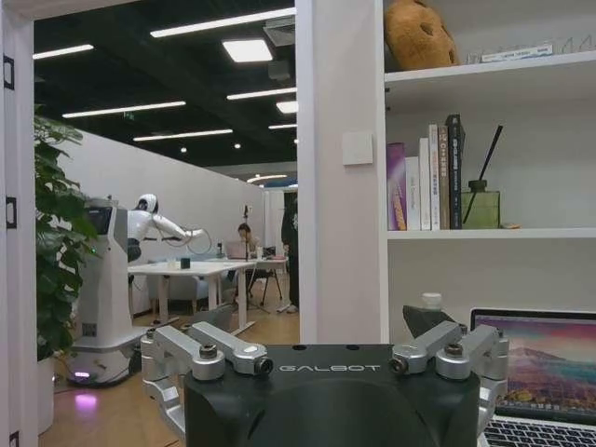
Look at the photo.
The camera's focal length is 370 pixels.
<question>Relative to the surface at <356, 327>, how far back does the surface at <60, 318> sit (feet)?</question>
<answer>Around 3 feet, I think.</answer>
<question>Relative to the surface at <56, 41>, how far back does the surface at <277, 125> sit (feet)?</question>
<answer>Around 7 feet, I think.</answer>
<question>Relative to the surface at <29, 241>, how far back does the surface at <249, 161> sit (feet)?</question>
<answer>Around 17 feet, I think.</answer>
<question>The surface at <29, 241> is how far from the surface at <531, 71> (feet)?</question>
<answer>I'd say 6 feet.</answer>
